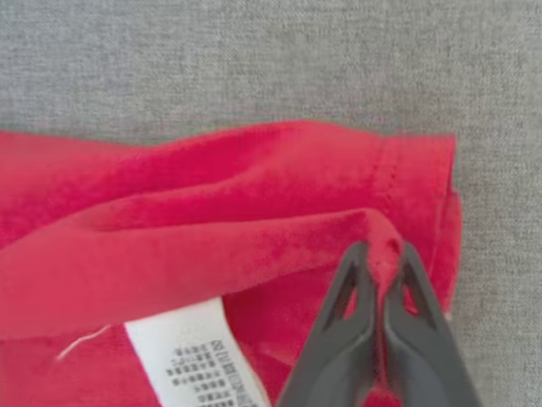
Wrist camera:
- Depth reading at the white care label near (198, 363)?
A. 125 millimeters
B. 266 millimeters
- A.
- Depth reading at pixel (523, 29)?
A. 75 millimeters
B. 129 millimeters
- B.
- Depth reading at pixel (149, 33)?
A. 72 millimeters
B. 158 millimeters
- B.
- Depth reading at pixel (140, 31)?
A. 159 millimeters
B. 278 millimeters
- A.
- Depth reading at pixel (43, 400)?
A. 112 millimeters
B. 168 millimeters
- B.
- Depth reading at pixel (39, 199)?
A. 250 millimeters
B. 158 millimeters
- B.
